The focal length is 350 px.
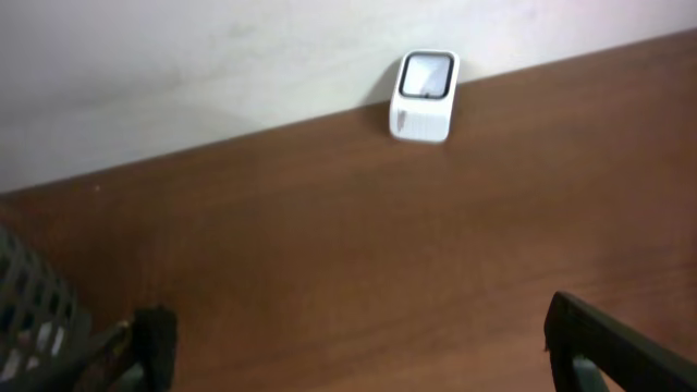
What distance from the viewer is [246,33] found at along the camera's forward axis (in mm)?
507

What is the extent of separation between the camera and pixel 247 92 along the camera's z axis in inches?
22.53

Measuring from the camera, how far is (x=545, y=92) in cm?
58.9

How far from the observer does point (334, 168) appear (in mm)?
542

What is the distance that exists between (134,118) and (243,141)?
17.2 cm

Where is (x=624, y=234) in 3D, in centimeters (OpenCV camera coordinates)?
(32.0, 4.4, 40.8)

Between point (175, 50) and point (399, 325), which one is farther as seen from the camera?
point (175, 50)

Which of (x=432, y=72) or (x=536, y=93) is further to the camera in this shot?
(x=536, y=93)

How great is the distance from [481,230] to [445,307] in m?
0.11

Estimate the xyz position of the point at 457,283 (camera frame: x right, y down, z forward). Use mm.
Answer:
(122, 98, 399)

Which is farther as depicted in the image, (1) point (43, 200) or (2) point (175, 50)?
(1) point (43, 200)

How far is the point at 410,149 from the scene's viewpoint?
0.55 m

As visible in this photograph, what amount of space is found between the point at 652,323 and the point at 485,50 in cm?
45.8

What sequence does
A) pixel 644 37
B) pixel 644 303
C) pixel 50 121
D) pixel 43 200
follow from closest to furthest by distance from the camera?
pixel 644 303
pixel 50 121
pixel 43 200
pixel 644 37

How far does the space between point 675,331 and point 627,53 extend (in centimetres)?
51.6

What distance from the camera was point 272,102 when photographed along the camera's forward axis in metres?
0.60

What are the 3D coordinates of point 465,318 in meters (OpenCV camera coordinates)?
(0.122, 0.129, 0.374)

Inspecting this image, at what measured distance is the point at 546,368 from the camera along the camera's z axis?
33.2cm

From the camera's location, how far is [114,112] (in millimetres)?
553

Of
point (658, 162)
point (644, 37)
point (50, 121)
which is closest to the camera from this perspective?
point (658, 162)

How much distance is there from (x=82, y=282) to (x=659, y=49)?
995mm

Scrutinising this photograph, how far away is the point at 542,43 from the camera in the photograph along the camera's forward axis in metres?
0.61

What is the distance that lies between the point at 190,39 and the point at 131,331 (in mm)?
519
